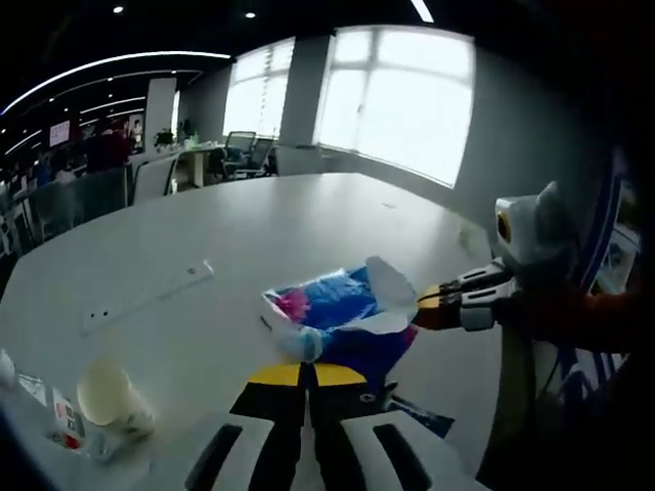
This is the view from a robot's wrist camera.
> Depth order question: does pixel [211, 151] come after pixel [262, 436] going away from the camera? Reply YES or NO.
YES
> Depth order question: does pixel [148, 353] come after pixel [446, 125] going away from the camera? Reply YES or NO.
NO
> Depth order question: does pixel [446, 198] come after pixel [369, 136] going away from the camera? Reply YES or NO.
NO
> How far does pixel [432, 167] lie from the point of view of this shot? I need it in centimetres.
180 centimetres
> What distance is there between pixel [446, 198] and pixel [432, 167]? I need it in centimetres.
35 centimetres
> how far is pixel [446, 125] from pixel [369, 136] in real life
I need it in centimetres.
90 centimetres
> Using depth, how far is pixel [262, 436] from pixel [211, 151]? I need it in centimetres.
330 centimetres
